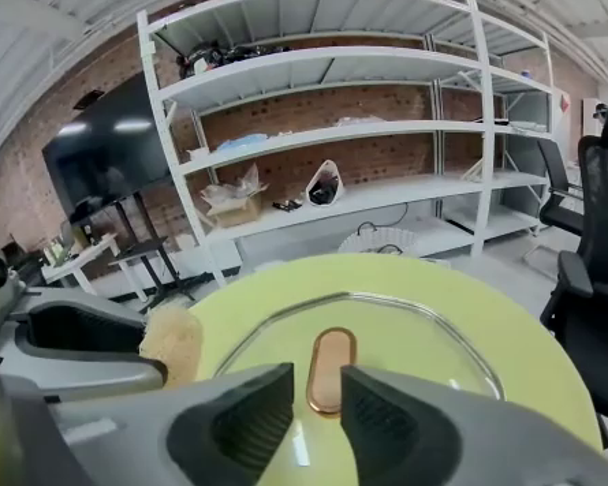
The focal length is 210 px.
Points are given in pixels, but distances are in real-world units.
The estimated distance from point (416, 362) to point (168, 273) is 2.25 metres.
Out of point (190, 191) and point (384, 354), the one further from the camera is point (190, 191).
From the lens, point (416, 362) is about 0.18 metres away.
From the lens, point (506, 298) is about 0.21 metres away.
The real-world distance between point (403, 209) and point (506, 298) is approximately 1.81 metres.
